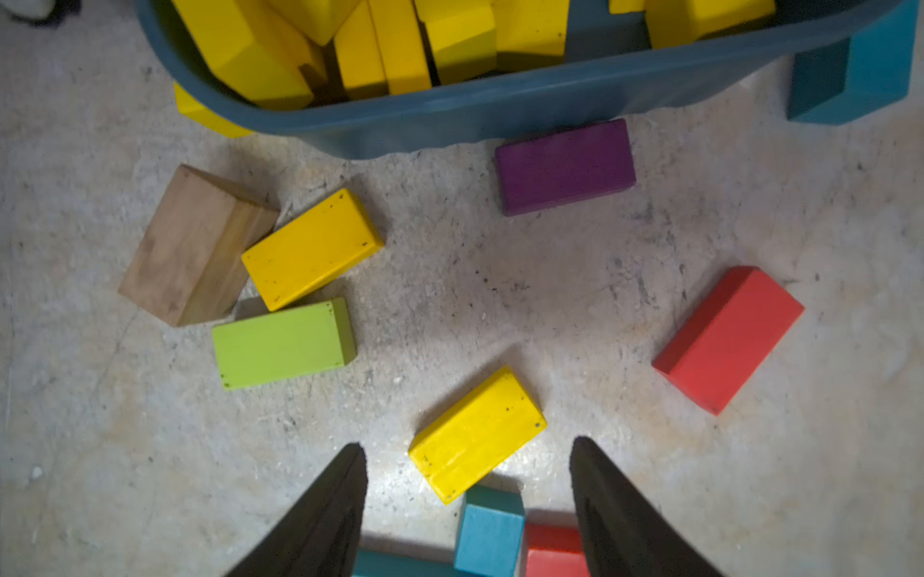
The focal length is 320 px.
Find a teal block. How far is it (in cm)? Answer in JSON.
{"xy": [492, 513], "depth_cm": 14.8}
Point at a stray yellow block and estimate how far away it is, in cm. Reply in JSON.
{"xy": [495, 419], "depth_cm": 14.8}
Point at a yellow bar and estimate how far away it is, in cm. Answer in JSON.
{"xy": [405, 37], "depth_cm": 11.5}
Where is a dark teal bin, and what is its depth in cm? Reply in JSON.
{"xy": [534, 113], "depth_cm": 12.6}
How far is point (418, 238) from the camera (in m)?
0.16
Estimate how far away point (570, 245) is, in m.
0.16
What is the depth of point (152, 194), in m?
0.17
